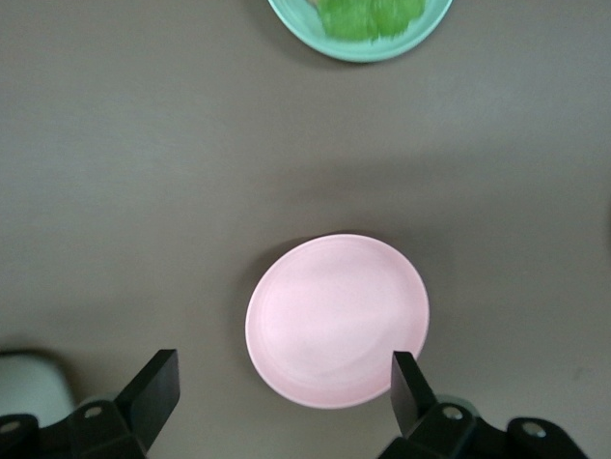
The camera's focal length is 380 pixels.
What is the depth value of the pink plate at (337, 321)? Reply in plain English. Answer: Along the camera's viewing axis, the pink plate at (337, 321) is 0.408 meters out.
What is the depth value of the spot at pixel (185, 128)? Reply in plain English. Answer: Along the camera's viewing axis, the spot at pixel (185, 128) is 0.352 meters out.
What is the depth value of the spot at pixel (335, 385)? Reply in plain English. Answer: Along the camera's viewing axis, the spot at pixel (335, 385) is 0.419 meters out.
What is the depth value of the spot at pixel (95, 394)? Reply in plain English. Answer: Along the camera's viewing axis, the spot at pixel (95, 394) is 0.386 meters out.
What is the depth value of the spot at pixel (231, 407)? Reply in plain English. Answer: Along the camera's viewing axis, the spot at pixel (231, 407) is 0.410 meters out.
